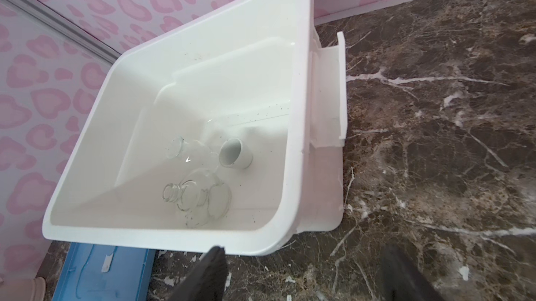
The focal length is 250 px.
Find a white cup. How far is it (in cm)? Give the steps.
Position in the image: (234, 155)
Opposite edges: (219, 151), (252, 154)
Apparent size = sqrt((252 - 219)^2 + (154 - 151)^2) = 33 px
Physical size: about 5.0 cm
Distance = focal length * physical size / apparent size = 250 * 5.0 / 33 = 37.9 cm
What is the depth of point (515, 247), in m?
0.223
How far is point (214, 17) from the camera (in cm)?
28.3
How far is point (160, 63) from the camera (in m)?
0.358
